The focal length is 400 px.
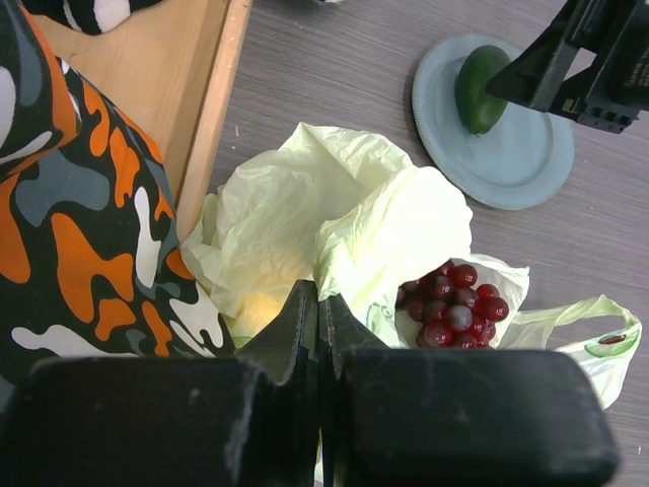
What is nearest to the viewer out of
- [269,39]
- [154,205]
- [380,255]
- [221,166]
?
[380,255]

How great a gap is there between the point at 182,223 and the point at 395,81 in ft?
0.949

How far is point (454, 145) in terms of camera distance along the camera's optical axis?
438 mm

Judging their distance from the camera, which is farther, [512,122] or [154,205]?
[512,122]

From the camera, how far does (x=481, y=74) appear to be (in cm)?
41.5

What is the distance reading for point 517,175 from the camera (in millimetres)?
456

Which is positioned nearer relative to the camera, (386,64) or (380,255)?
(380,255)

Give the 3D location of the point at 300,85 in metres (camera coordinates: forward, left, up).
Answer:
(0.405, 0.025, 0.163)

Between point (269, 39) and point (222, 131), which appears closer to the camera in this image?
point (222, 131)

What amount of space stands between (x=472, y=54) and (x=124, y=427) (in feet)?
1.606

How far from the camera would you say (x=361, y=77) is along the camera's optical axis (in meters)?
0.430

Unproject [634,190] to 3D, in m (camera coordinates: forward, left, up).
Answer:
(0.523, -0.411, 0.074)

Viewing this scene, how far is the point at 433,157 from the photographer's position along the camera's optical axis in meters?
0.416

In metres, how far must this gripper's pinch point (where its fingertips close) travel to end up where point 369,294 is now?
0.026

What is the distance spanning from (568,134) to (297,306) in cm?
50.1

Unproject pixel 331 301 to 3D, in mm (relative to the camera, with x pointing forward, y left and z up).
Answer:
(123, -2, -17)

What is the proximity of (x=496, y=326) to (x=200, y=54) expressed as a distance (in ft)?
1.209

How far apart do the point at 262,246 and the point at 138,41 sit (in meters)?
0.259

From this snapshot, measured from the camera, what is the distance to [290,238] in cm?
22.4

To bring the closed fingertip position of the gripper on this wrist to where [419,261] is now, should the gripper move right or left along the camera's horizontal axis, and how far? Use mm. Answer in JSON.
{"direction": "right", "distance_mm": 44}

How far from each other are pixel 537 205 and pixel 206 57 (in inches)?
15.60

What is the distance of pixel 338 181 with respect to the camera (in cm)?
20.6

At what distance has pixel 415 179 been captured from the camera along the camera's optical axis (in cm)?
16.2

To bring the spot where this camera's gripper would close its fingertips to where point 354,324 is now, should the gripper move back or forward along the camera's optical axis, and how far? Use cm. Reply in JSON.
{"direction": "back", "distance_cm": 4.7}

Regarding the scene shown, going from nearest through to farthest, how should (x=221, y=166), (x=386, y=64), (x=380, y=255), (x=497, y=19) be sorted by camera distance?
(x=380, y=255), (x=221, y=166), (x=386, y=64), (x=497, y=19)

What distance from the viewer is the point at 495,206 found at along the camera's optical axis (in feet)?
1.397

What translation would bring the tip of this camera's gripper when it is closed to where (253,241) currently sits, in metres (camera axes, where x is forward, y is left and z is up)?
(0.086, 0.039, 0.020)
